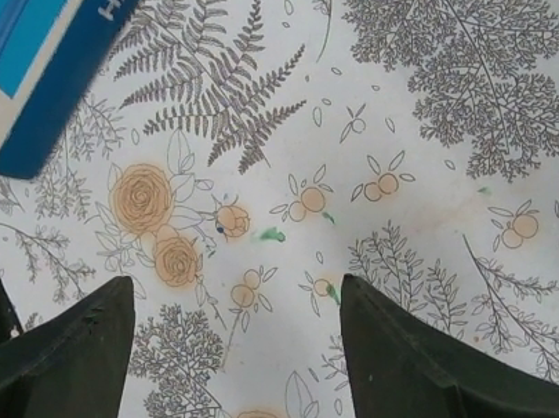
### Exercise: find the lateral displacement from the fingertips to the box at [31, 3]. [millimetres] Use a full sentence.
The arm's lateral step to align the jaws with the box at [31, 3] is 115 millimeters to the left.

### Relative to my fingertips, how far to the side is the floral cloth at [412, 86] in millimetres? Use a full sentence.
The lateral offset of the floral cloth from the gripper fingertips is 80 millimeters to the right.

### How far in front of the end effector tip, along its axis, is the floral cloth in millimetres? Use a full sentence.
Looking down the gripper's axis, the fingertips are behind the floral cloth by 128 millimeters.

